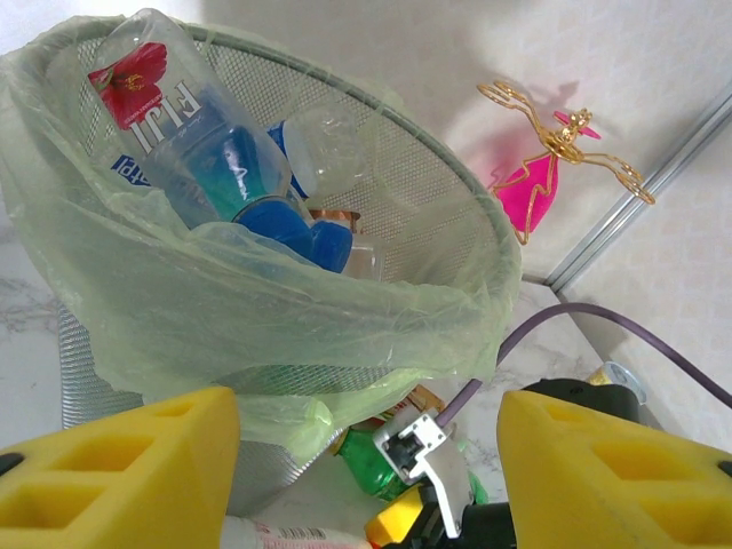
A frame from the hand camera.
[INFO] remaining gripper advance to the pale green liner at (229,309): 4.8 cm
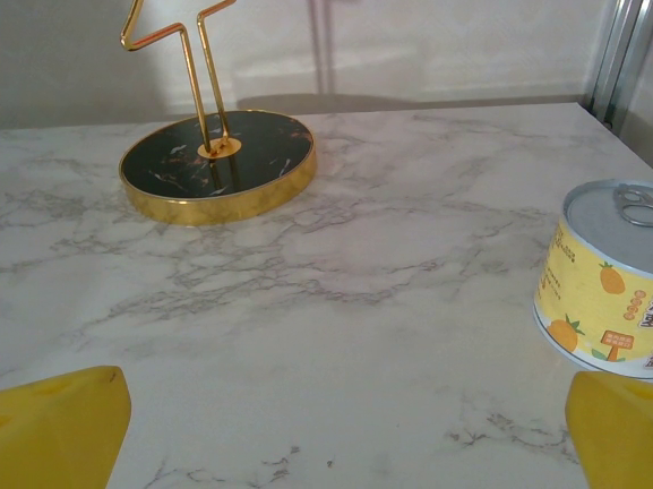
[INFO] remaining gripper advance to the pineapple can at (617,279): 8.5 cm
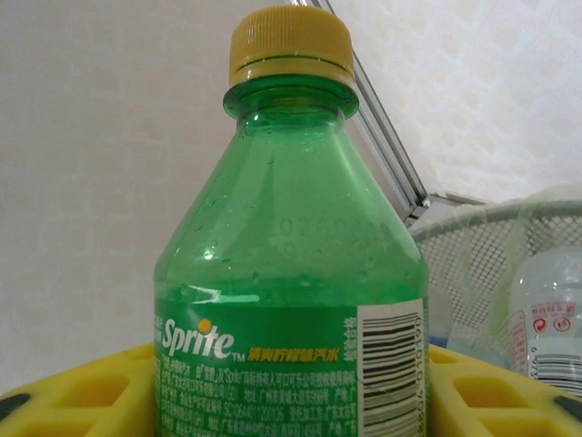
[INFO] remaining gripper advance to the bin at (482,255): 10.1 cm
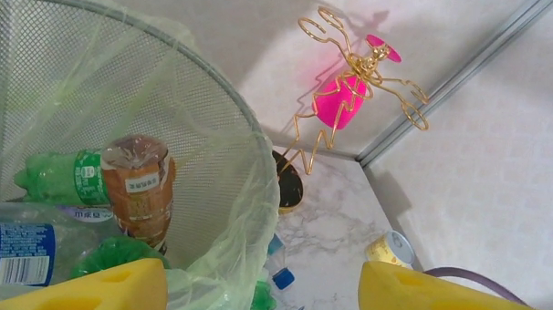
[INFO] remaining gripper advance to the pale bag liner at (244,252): 9.9 cm
